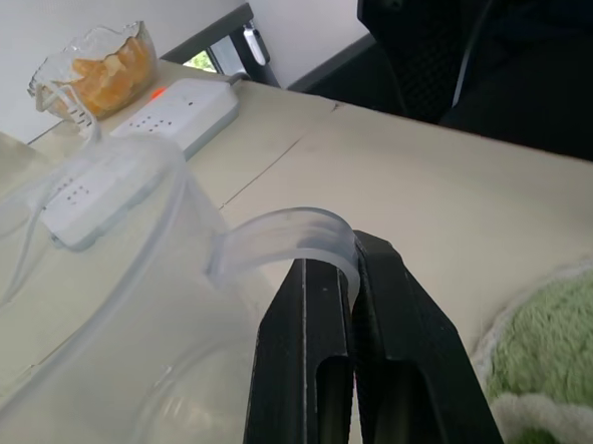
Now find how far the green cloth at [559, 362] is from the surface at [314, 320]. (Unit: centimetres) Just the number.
7.5
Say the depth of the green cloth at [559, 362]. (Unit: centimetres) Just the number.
10.0
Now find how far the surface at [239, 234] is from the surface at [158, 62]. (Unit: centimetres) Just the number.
51.3
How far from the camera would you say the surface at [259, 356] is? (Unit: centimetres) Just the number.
6.2
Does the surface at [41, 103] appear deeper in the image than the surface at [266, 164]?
yes
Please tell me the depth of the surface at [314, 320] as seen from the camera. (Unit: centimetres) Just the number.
6.3
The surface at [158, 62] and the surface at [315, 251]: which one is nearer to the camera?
surface at [315, 251]
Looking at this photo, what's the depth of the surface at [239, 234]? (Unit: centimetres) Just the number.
8.7
